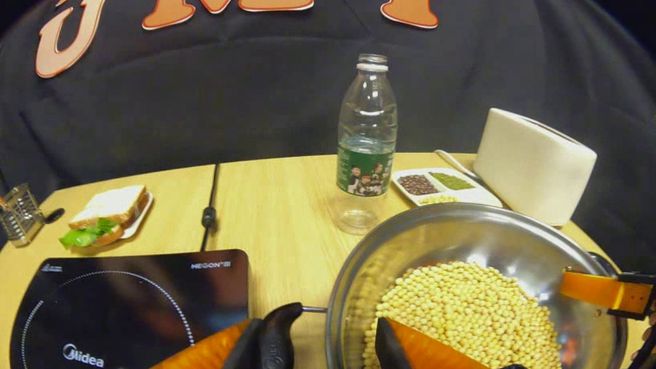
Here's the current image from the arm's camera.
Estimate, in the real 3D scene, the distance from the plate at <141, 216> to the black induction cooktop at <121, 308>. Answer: 21.9 cm.
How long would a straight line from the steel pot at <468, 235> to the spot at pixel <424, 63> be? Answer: 44.2 cm.
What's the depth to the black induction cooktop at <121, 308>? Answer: 12.7 cm.
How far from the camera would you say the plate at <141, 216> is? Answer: 30.4 cm.
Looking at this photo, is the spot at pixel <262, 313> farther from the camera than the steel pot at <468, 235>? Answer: No.
